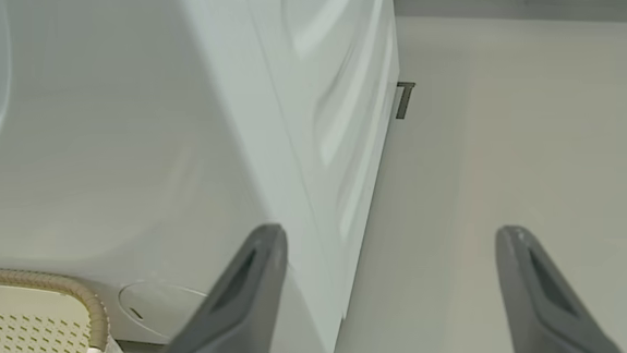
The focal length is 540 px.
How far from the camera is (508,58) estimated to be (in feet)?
2.508

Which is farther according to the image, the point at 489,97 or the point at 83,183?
the point at 489,97

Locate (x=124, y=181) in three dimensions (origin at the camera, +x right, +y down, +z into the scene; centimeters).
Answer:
(-10.7, 0.3, 31.8)

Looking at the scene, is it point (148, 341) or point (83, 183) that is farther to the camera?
point (148, 341)

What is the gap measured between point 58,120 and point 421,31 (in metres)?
0.660

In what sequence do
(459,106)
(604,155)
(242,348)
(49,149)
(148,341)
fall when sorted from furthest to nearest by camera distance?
(459,106), (604,155), (148,341), (49,149), (242,348)

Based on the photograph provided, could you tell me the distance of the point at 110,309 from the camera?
441mm

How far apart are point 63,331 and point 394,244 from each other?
1.030ft

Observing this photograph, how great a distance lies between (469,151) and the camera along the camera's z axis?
25.28 inches

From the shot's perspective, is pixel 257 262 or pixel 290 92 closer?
pixel 257 262

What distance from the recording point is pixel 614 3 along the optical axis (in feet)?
2.674

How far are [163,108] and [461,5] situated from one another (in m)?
0.727

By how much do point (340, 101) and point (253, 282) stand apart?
1.256ft

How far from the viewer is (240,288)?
0.092 metres

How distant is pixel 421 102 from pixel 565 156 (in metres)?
0.203

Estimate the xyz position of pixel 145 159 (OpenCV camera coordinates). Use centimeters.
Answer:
(-9.0, -0.9, 30.2)

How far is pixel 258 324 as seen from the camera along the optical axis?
0.290ft

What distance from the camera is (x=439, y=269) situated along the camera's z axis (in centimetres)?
52.6

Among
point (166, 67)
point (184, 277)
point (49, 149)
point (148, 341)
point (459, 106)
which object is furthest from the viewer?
point (459, 106)

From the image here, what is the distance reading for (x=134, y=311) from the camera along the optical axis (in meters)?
0.436

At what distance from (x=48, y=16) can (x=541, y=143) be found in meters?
0.543

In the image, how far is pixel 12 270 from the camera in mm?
423

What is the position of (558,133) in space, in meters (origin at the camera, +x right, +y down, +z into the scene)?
(0.299, -0.056, 0.638)
